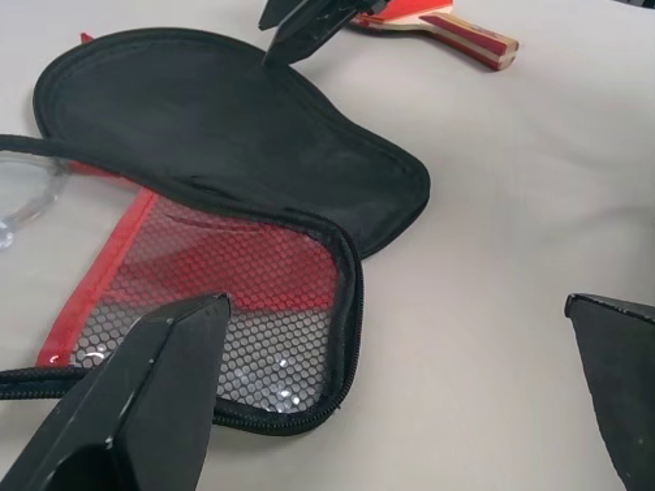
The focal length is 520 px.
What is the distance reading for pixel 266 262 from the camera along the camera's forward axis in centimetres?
25.7

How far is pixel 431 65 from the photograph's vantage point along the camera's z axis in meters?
0.464

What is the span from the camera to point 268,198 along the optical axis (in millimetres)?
296

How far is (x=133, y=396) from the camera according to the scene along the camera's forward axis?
2.51 inches

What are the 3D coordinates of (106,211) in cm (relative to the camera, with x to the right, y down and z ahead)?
(-11.7, -1.8, 28.1)

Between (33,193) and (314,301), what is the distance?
0.169 meters

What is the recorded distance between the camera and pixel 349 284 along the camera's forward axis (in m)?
0.250

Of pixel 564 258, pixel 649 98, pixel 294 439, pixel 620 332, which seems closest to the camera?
pixel 620 332

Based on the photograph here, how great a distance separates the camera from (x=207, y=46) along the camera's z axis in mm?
412

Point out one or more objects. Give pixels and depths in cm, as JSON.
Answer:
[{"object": "table tennis paddle", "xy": [443, 25], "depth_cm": 49.0}]

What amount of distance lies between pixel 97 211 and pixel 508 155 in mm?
272

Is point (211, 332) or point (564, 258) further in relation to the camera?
point (564, 258)

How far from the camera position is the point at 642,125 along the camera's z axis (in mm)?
421

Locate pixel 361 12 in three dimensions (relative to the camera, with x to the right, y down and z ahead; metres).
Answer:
(0.023, -0.159, 0.355)

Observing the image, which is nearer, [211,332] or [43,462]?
[43,462]

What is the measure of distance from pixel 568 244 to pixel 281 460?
0.215m

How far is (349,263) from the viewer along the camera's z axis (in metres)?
0.261

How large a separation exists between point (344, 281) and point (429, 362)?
2.19 inches
